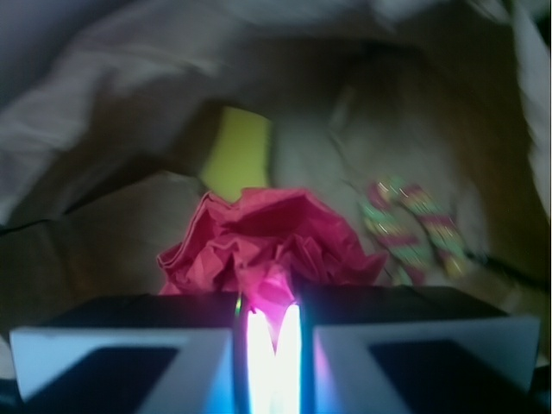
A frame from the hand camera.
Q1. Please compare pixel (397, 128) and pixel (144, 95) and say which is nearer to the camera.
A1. pixel (144, 95)

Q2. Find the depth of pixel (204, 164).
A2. 171 mm

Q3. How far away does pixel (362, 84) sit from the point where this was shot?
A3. 190 mm

